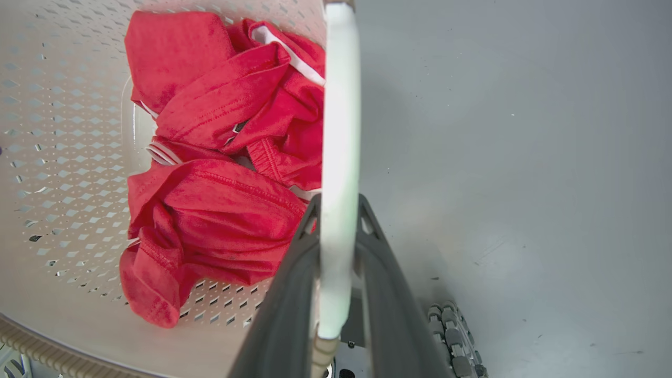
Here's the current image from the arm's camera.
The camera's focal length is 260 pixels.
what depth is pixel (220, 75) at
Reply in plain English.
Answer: Pixel (220, 75) lies at roughly 207 millimetres from the camera.
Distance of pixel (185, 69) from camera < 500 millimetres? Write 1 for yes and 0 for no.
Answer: 1
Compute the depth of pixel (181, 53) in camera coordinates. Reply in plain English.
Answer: Pixel (181, 53) appears at a camera distance of 216 millimetres.
